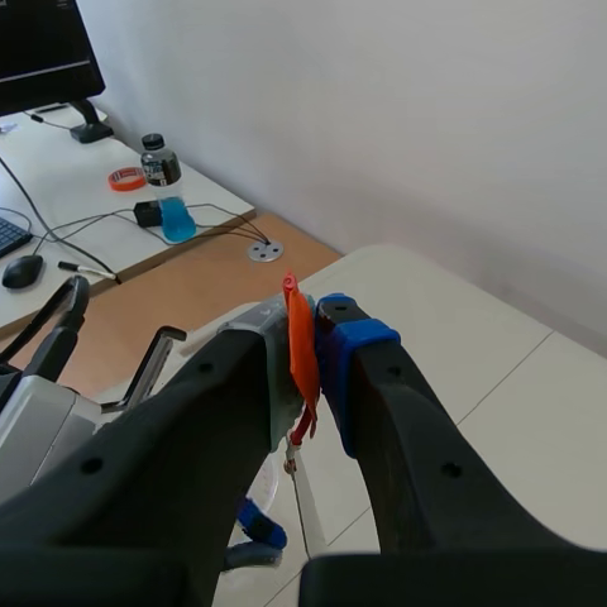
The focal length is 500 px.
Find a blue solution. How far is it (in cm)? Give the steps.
Position in the image: (176, 220)
Edge pixels: (175, 198), (180, 242)
Size in the image = √((180 - 175)² + (242 - 198)²) = 44 px
Physical size ≈ 9.2 cm
Distance = focal length × physical size / size in the image = 500 × 9.2 / 44 = 104.5 cm
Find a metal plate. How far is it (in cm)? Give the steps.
Position in the image: (261, 253)
Edge pixels: (248, 253), (283, 251)
Size in the image = √((283 - 248)² + (253 - 251)²) = 35 px
Physical size ≈ 7.4 cm
Distance = focal length × physical size / size in the image = 500 × 7.4 / 35 = 105.7 cm
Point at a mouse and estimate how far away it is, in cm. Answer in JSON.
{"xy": [22, 272], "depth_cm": 94.6}
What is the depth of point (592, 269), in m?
0.648
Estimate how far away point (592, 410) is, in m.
0.487
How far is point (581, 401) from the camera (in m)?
0.495
